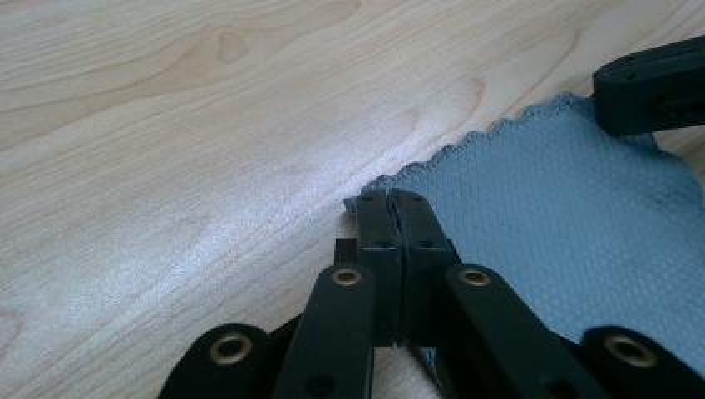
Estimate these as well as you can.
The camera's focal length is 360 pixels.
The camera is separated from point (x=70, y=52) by 12.7 cm.
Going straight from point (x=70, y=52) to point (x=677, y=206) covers 21.3 cm.
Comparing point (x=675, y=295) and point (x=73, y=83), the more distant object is point (x=73, y=83).
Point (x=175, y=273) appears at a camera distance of 10.3 cm.
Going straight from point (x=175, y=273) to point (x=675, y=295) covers 14.1 cm.
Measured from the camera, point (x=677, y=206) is 11.6 cm away.
